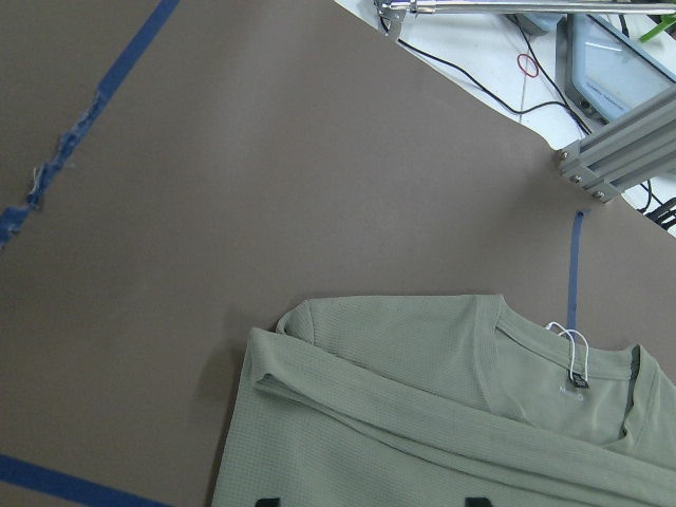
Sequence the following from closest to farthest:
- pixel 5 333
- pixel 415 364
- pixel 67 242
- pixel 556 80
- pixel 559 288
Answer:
1. pixel 5 333
2. pixel 67 242
3. pixel 415 364
4. pixel 559 288
5. pixel 556 80

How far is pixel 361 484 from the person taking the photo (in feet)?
0.940

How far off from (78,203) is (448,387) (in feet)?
0.843

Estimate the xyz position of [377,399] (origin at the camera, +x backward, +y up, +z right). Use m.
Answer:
(-0.309, -0.090, 0.025)

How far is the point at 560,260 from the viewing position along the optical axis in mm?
442

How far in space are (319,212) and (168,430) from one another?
165mm

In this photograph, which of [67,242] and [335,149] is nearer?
[67,242]

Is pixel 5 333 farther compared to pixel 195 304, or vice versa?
pixel 195 304

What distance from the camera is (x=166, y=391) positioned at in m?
0.255

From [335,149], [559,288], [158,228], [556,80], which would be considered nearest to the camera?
[158,228]

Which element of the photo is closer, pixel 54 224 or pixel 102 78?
pixel 54 224

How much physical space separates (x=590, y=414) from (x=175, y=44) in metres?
0.417

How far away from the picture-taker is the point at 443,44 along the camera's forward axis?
0.648 m

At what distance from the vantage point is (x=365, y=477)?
28.9 cm

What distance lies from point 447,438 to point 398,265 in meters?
0.121

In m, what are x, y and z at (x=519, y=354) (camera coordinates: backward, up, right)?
(-0.378, -0.075, 0.139)

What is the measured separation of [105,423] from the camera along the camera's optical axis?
238 millimetres

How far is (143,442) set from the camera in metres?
0.242

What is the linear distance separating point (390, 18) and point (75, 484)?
56.0 centimetres

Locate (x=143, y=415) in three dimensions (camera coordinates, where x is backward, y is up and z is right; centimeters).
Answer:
(-24.6, -8.0, -9.8)

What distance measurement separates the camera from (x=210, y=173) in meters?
0.310

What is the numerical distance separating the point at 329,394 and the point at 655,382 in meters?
0.331

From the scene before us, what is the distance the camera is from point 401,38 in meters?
0.611
